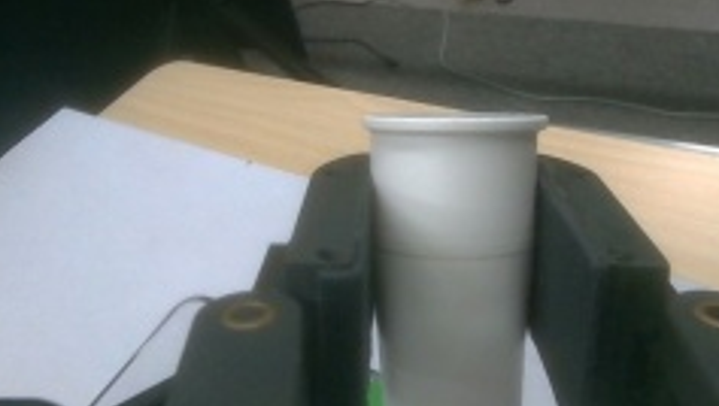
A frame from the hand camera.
the point at [207, 128] observed depth	0.477 metres
the point at [362, 34] / the point at [50, 328] distance	1.550 metres
real distance the point at [244, 204] to the point at [562, 137]	0.187 metres
the point at [562, 137] camera depth	0.377 metres
measured depth of the point at [708, 46]	1.405 metres
estimated depth of the point at [702, 183]	0.328 metres
the point at [50, 328] camera depth	0.350 metres
